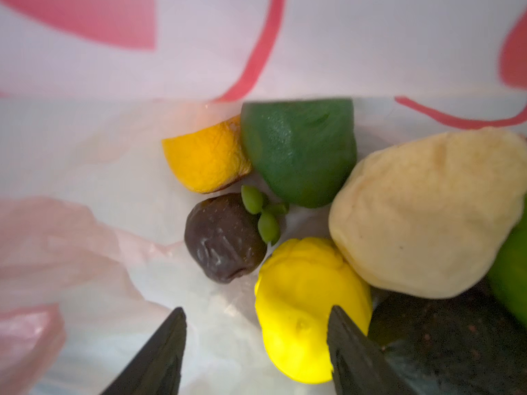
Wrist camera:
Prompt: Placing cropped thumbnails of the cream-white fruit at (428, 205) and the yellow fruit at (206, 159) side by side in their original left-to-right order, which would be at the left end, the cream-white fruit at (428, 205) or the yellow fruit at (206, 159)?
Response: the yellow fruit

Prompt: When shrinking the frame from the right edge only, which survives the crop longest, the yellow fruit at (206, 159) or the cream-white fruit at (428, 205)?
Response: the yellow fruit

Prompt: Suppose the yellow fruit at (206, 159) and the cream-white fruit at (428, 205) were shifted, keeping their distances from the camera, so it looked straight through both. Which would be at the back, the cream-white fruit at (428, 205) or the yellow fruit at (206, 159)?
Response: the yellow fruit

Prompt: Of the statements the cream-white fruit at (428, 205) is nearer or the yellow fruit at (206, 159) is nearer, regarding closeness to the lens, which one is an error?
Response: the yellow fruit is nearer

